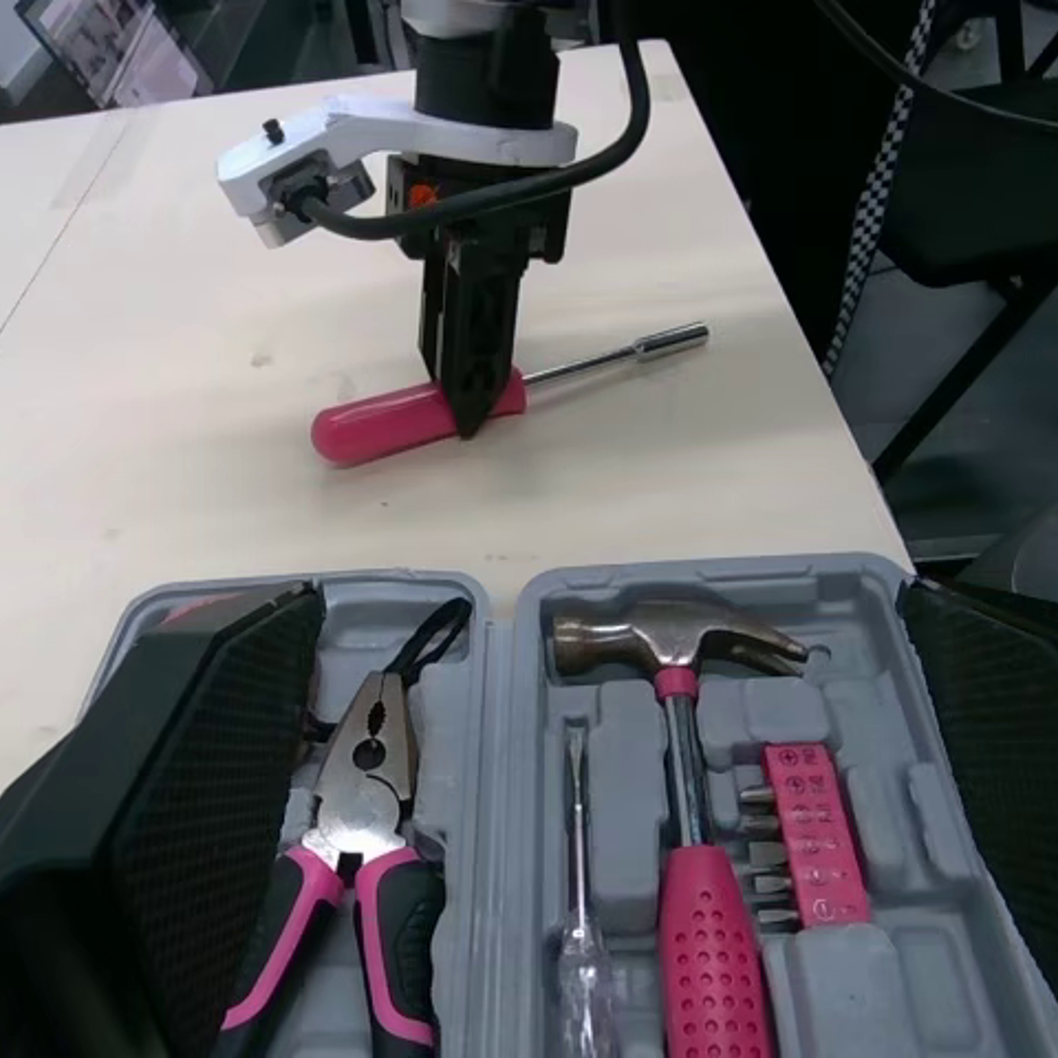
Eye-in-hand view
pink bit strip visible? Reply YES or NO.
YES
Where in the image do you see the hammer, and how far from the camera (in inches)?
<671, 664>, 9.7 inches
